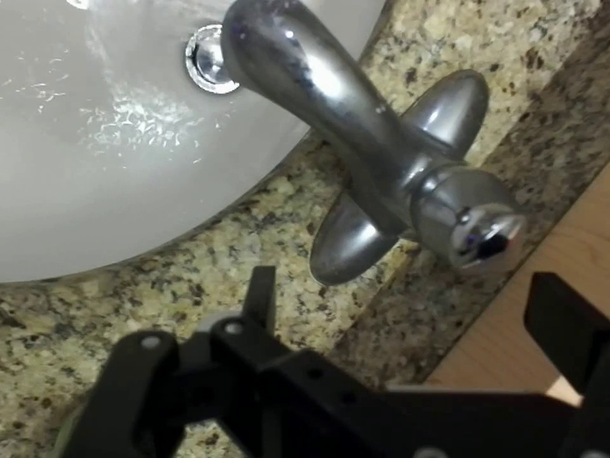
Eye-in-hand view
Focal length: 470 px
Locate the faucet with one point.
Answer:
(371, 140)
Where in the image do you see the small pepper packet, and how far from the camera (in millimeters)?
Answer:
Not in the image.
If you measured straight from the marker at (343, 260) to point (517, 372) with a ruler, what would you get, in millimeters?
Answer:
No marker visible.
